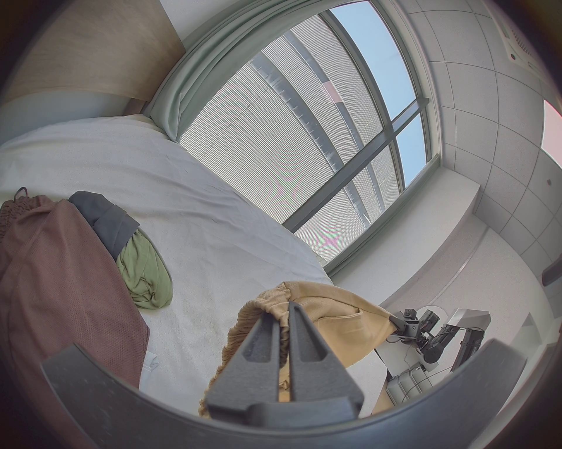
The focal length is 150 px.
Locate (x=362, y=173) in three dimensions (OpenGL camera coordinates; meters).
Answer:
(0.908, 0.572, -1.524)

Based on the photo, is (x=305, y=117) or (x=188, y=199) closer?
(x=188, y=199)

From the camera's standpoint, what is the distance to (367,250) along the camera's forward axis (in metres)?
2.008

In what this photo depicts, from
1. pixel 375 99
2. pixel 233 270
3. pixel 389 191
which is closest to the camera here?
pixel 233 270

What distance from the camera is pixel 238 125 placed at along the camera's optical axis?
3.130ft

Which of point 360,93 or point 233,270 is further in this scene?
point 360,93

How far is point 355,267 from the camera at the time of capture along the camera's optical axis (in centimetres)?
201.4

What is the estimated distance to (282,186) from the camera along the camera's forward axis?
1409 millimetres

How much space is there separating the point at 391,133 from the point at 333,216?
1.197 m

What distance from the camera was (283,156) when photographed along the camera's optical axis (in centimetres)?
123.3

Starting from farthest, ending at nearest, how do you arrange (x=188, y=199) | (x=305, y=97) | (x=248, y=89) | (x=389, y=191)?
1. (x=389, y=191)
2. (x=305, y=97)
3. (x=248, y=89)
4. (x=188, y=199)

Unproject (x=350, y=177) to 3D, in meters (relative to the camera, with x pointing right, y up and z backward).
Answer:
(0.717, 0.491, -1.450)

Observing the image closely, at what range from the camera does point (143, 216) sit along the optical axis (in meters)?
0.290

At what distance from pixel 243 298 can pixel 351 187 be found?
1610 mm

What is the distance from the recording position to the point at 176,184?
502 millimetres

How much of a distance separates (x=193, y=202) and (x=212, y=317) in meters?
0.422

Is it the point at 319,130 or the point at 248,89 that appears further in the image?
the point at 319,130

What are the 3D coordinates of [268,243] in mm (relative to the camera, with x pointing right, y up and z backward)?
(-68, -107, -851)

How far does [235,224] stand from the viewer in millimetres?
695

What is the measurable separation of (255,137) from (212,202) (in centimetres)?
70.2

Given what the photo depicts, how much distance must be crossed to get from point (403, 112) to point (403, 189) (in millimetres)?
1159

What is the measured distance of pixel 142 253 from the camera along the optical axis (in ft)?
0.694

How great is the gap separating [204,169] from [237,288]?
82.1 centimetres
